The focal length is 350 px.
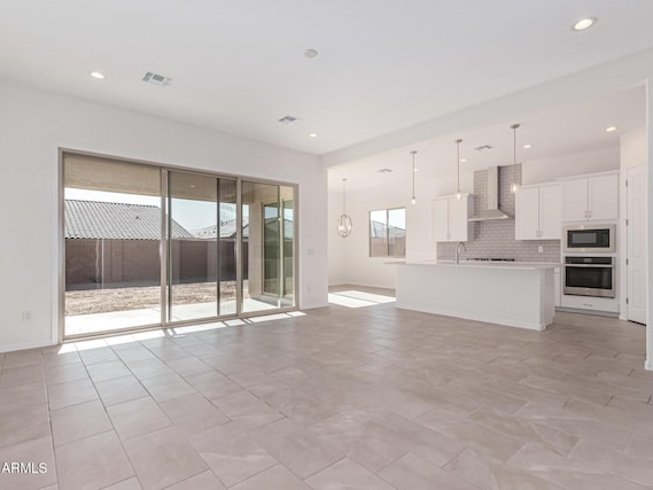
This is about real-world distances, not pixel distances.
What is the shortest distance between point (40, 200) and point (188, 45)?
260 centimetres

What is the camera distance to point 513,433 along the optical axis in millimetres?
2131

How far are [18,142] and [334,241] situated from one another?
25.9 ft

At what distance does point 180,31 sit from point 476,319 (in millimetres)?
5310

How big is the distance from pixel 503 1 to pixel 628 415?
10.1 ft

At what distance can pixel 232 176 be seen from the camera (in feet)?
18.9

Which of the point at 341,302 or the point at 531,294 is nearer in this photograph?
the point at 531,294

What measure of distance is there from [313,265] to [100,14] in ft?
15.7

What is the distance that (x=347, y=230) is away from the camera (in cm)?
903

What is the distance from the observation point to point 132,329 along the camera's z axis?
4820mm

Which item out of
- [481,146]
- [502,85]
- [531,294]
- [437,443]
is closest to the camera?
[437,443]

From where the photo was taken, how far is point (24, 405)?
2.60 m

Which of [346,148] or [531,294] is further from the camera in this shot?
[346,148]

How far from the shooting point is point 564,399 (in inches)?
102

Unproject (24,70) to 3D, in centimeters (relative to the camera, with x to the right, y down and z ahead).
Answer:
(-310, -179, 366)

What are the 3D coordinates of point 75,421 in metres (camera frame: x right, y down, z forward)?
(-1.66, 1.17, 2.35)

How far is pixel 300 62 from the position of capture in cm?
346

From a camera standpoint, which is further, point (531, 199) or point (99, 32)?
point (531, 199)

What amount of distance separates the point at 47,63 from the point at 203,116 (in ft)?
5.69

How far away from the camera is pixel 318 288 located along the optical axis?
22.4 ft

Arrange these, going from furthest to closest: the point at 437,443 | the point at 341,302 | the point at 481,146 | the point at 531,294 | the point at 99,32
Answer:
the point at 341,302, the point at 481,146, the point at 531,294, the point at 99,32, the point at 437,443

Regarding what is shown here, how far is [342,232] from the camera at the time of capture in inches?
352

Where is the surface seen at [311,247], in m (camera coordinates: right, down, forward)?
(-0.28, 0.05, 6.71)
